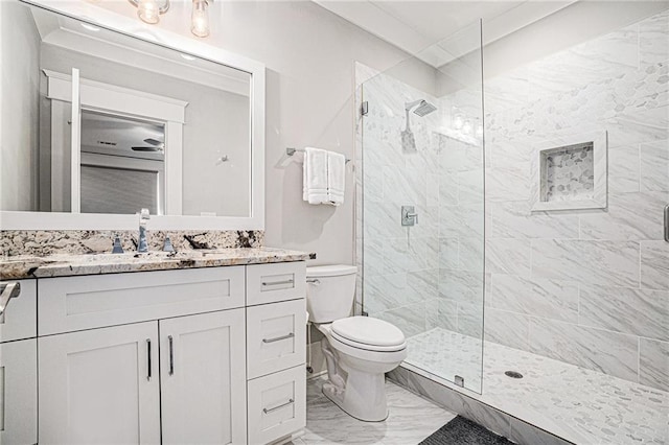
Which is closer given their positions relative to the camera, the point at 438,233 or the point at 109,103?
the point at 109,103

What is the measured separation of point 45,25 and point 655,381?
3557 millimetres

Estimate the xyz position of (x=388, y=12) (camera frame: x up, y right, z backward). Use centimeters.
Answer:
(150, 38, -239)

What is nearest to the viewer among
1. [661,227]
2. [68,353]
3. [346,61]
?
[68,353]

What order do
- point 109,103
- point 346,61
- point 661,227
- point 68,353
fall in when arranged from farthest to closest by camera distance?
point 346,61
point 661,227
point 109,103
point 68,353

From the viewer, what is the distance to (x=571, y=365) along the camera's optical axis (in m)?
2.26

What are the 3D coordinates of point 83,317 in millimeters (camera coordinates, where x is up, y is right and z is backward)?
(-289, -769, -1028)

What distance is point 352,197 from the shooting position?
2467 mm

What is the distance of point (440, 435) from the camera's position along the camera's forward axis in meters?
1.64

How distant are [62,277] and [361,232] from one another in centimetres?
180

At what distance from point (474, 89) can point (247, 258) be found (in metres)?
1.65

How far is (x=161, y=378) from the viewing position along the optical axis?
116 centimetres

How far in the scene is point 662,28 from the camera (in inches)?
76.7

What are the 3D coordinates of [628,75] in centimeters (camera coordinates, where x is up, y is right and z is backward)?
(90, 181, -207)

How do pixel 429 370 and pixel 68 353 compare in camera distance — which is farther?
pixel 429 370

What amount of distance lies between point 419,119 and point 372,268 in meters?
1.14

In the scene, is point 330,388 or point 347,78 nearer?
point 330,388

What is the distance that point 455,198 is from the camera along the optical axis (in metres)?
2.25

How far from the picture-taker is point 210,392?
4.17 ft

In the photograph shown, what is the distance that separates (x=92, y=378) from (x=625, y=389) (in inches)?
104

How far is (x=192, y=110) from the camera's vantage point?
70.2 inches

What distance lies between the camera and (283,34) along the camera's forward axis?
211cm

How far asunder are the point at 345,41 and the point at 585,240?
84.6 inches
